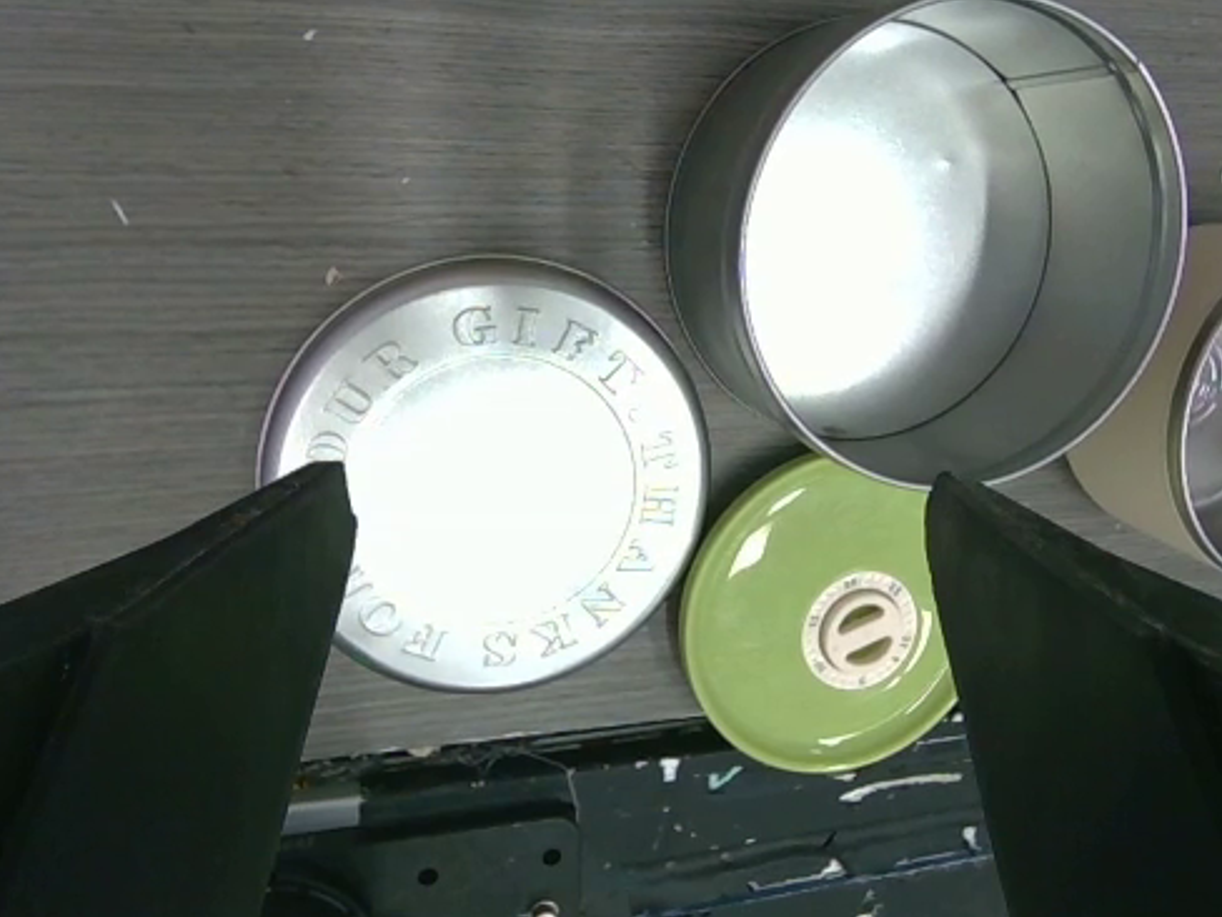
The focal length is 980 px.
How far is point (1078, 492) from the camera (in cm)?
35.9
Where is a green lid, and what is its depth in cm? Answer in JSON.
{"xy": [810, 635], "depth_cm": 32.8}
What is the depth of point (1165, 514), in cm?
30.7
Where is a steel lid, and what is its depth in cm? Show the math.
Location: (504, 407)
Edges: (398, 275), (585, 661)
Size in the image = sqrt((585 - 398)**2 + (661 - 275)**2) = 429 px
Physical size ~ 13.0 cm
Depth = focal length * physical size / size in the image = 980 * 13.0 / 429 = 29.7 cm
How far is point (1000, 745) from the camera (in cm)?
11.7
